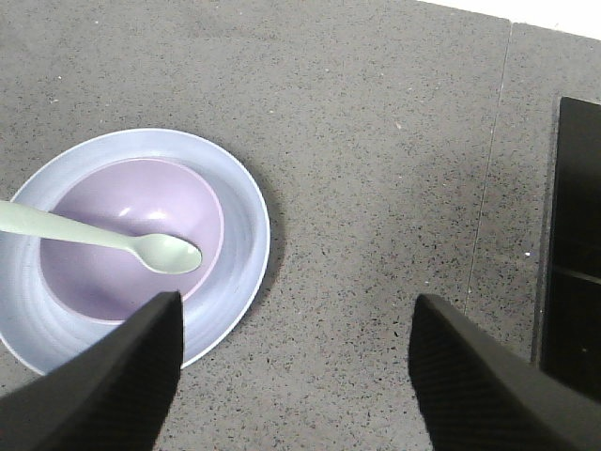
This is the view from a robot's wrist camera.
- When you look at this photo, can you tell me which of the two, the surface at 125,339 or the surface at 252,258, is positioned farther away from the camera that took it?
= surface at 252,258
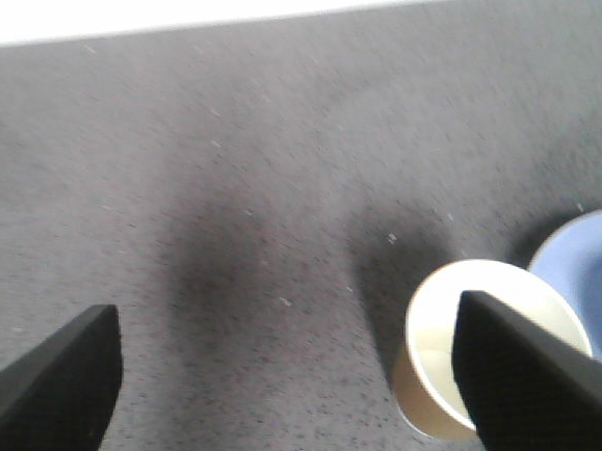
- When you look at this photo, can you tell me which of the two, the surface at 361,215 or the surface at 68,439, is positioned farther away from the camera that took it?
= surface at 361,215
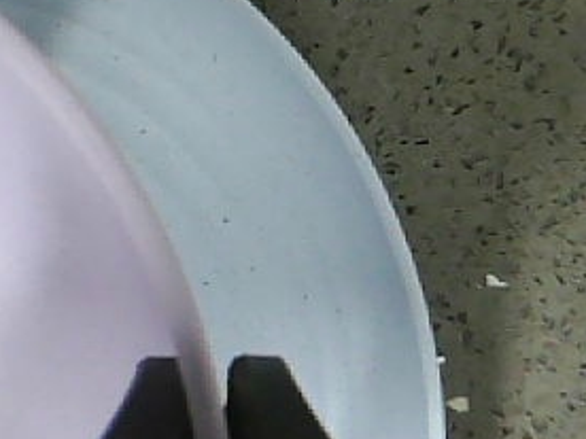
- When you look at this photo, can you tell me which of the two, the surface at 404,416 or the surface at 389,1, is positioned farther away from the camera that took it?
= surface at 389,1
